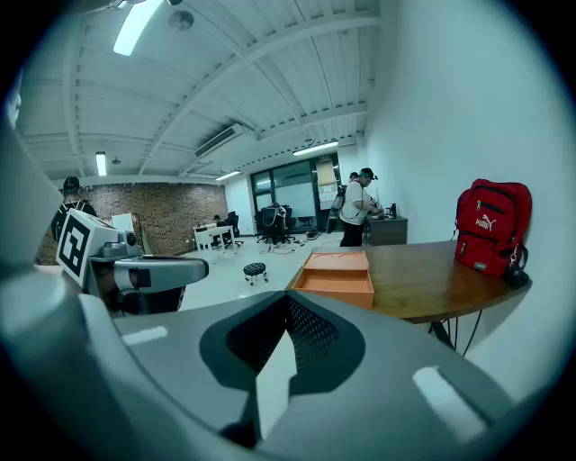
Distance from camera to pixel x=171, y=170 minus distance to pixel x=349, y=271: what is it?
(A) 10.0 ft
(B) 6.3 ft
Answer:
A
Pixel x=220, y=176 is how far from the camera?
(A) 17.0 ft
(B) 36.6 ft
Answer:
A
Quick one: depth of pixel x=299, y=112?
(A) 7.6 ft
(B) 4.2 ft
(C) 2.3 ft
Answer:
A
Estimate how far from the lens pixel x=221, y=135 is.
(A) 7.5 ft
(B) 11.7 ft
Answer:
A
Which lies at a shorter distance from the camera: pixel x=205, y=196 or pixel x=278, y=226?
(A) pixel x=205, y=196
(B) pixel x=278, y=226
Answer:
B
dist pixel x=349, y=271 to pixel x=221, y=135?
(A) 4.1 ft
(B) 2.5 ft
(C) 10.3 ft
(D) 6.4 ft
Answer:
C
